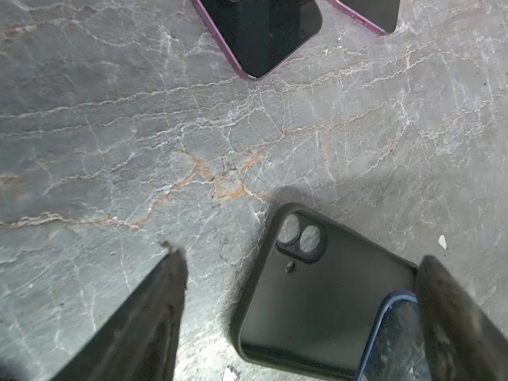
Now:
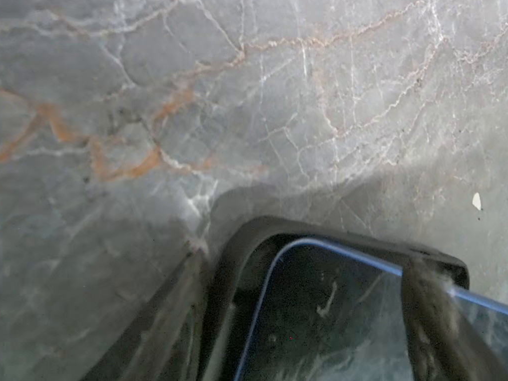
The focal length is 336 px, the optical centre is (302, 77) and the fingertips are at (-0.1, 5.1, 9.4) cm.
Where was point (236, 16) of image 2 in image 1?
[281, 115]
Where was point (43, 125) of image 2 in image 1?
[198, 169]
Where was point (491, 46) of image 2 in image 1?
[450, 127]
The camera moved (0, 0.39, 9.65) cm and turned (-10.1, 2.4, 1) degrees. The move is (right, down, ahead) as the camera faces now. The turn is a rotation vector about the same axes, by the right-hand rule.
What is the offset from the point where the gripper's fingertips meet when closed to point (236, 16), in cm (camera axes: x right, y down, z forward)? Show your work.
Match in image 1: (281, 115)
Lens distortion: small, but non-square pixels can throw off triangulation
Estimated depth: about 10.7 cm
Right of the camera = (x - centre x) * depth / focal length = (236 - 302) * 10.7 / 336 = -2.1 cm
Down from the camera = (y - centre y) * depth / focal length = (16 - 77) * 10.7 / 336 = -1.9 cm
Offset = (right, down, depth) - fingertips = (-2.1, -1.9, 10.7) - (-0.1, 5.1, 9.4) = (-2.0, -7.0, 1.3) cm
Between the fingers? no
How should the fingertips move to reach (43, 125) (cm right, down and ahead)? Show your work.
Match in image 1: (198, 169)
Lens distortion: small
Corrected for the turn = (198, 169) rotated by (10.1, -2.4, -1) degrees = (187, 110)
Parallax in x = 187 - 43 = 144 px
Pixels from centre = 187 - 302 = -115 px
Depth = (focal length * move right - pixels from centre * move ahead) / parallax = (336 * 0 - (-115) * 9.65) / 144 = (0 - (-1109.75)) / 144 = 1109.75 / 144 = 7.7 cm
Right of the camera = (x - centre x) * depth / focal length = (43 - 302) * 7.7 / 336 = -5.9 cm
Down from the camera = (y - centre y) * depth / focal length = (125 - 77) * 7.7 / 336 = 1.1 cm
Offset = (right, down, depth) - fingertips = (-5.9, 1.1, 7.7) - (-0.1, 5.1, 9.4) = (-5.8, -4.0, -1.7) cm
Between the fingers? no
